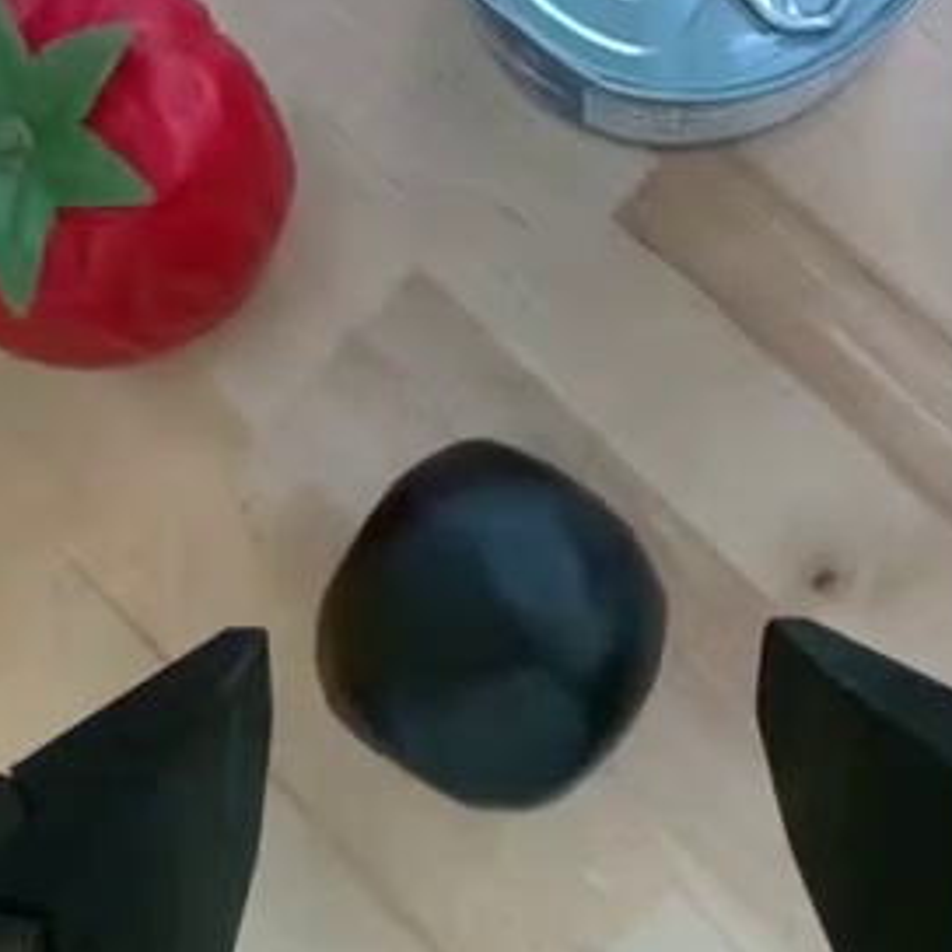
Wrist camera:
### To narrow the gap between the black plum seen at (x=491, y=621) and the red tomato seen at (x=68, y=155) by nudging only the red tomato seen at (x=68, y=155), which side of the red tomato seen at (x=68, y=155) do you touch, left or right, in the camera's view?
Left

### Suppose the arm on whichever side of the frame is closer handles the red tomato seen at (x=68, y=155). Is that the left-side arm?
Yes

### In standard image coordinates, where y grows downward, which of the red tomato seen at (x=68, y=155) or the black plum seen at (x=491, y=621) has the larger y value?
The black plum

